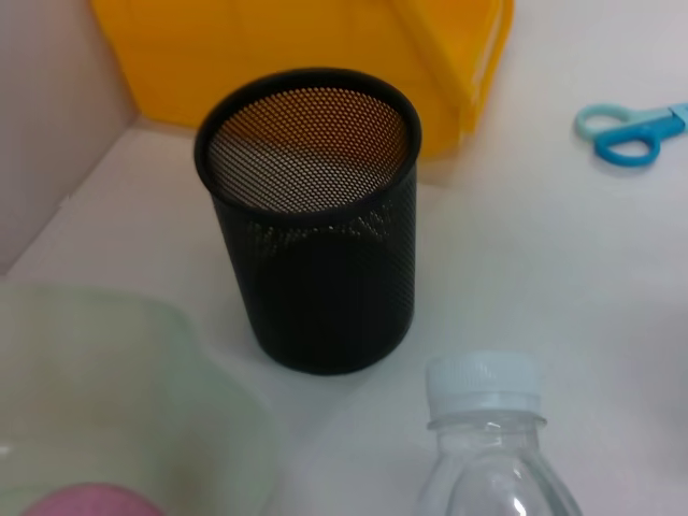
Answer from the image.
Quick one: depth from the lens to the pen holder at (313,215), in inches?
8.4 inches
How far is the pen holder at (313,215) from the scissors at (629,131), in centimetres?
23.6 centimetres
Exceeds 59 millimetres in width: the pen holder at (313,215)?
yes
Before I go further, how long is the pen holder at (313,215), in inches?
5.0 inches
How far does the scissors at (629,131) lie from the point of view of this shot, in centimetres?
36.6 centimetres
